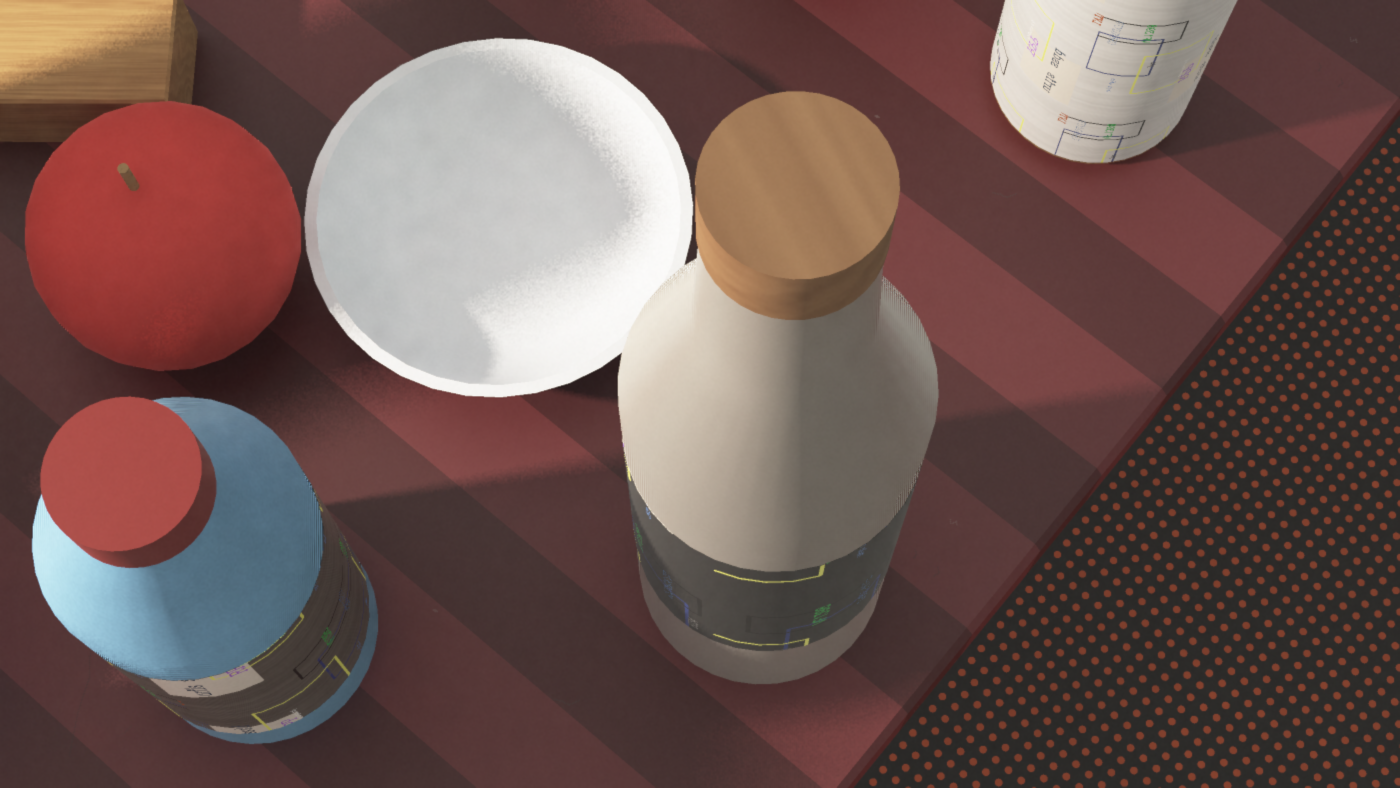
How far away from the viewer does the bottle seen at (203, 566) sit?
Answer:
about 0.422 m
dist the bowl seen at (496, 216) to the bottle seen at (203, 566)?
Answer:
about 0.168 m
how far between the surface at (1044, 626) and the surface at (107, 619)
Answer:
about 0.818 m
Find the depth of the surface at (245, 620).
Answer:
about 0.435 m
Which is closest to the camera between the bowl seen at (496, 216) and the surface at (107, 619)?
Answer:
the surface at (107, 619)
